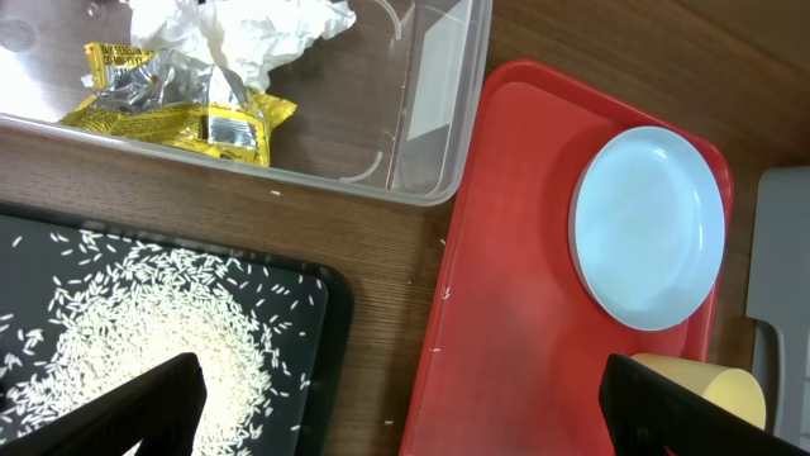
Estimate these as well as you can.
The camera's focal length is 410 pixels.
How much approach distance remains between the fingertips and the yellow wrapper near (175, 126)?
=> Approximately 16.7 cm.
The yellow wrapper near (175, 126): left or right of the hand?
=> Left, judging by the image.
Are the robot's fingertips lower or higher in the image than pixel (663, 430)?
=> In the image, the robot's fingertips appear higher than pixel (663, 430).
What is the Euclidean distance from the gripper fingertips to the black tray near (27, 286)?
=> 25.8 cm from the fingertips.
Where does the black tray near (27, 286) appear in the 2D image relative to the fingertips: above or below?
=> In the 2D image, the black tray near (27, 286) is above the fingertips.
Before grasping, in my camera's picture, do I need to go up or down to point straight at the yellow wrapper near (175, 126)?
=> Up, in its own frame.
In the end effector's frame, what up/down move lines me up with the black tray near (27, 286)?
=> Go 6.1 cm down.
